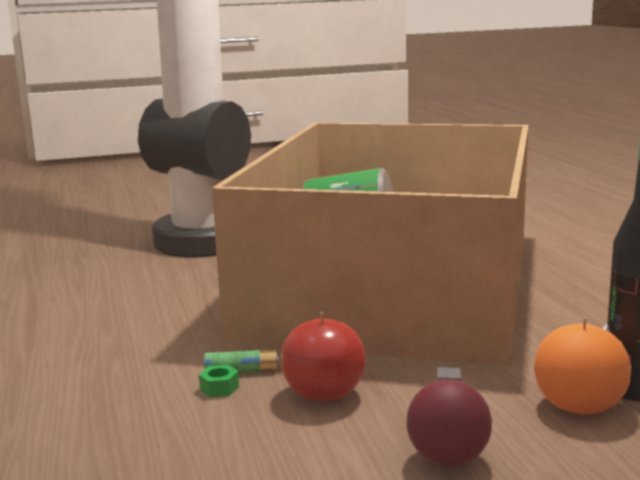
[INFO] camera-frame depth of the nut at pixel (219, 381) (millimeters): 795
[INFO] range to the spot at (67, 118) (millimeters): 1813
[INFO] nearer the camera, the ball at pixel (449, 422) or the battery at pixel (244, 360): ball
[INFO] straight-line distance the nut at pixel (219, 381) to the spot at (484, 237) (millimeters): 282
